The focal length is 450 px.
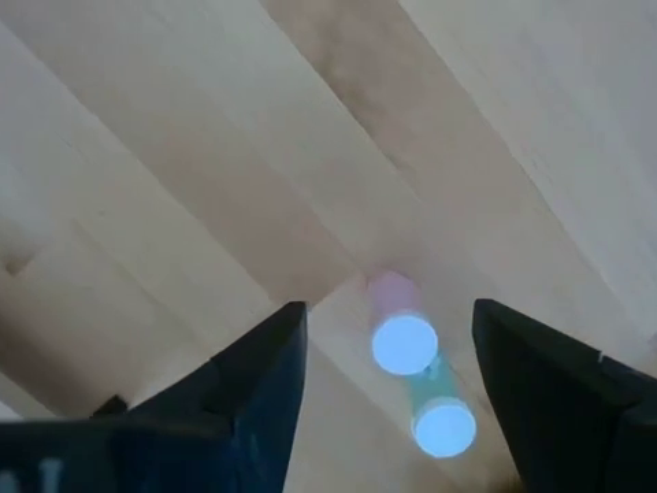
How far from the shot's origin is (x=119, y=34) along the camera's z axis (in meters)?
0.206

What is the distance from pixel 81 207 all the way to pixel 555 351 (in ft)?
0.754

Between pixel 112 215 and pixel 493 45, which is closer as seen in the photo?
pixel 493 45

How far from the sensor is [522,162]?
212 millimetres

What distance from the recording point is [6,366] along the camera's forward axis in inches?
10.12

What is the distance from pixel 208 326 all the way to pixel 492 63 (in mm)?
196

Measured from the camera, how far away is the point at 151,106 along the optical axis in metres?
0.214

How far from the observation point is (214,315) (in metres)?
0.243

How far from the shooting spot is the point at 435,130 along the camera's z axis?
210mm

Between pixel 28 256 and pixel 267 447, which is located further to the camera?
pixel 28 256

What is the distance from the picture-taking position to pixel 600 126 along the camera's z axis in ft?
0.673

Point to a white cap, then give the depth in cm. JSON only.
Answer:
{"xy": [440, 419], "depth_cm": 18.4}

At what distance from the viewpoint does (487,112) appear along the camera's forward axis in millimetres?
207

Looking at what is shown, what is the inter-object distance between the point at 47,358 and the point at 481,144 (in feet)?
0.859

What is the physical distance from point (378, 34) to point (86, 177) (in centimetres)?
15.8

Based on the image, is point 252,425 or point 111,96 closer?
point 252,425

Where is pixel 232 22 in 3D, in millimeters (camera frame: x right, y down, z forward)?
(-44, -102, 202)

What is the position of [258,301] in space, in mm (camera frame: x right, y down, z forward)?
(-37, 30, 240)
